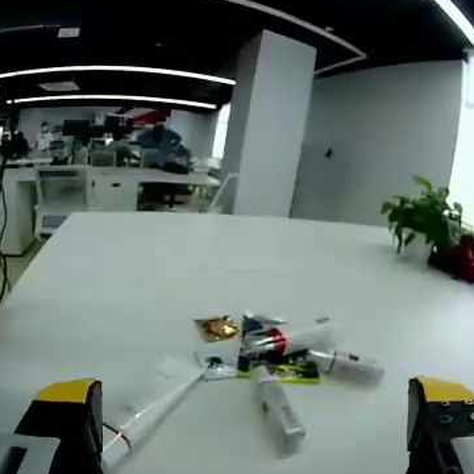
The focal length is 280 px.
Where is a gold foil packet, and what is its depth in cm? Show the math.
Pixel: (219, 328)
Edges: (200, 331), (237, 326)
Apparent size = √((237 − 200)² + (331 − 326)²) = 37 px
Real size ≈ 6.2 cm
Distance from the camera = focal length × real size / apparent size = 280 × 6.2 / 37 = 46.9 cm
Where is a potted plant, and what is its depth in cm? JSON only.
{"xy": [424, 217], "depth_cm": 93.0}
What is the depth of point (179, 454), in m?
0.222
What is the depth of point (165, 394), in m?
0.284
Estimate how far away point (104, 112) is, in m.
4.436
